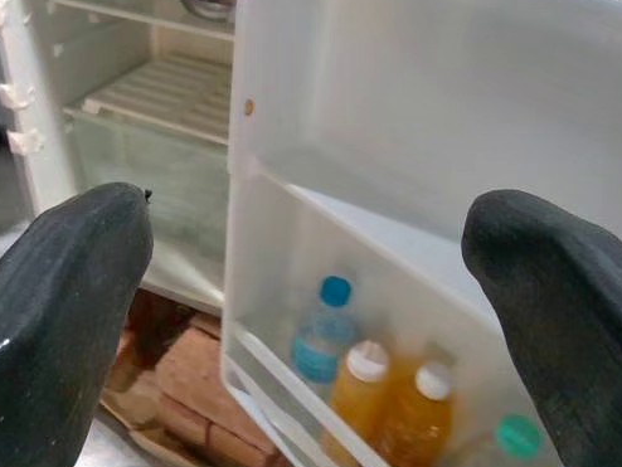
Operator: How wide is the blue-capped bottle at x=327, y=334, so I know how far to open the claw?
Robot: approximately 2.6 in
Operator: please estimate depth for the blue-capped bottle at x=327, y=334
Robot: approximately 21.7 in
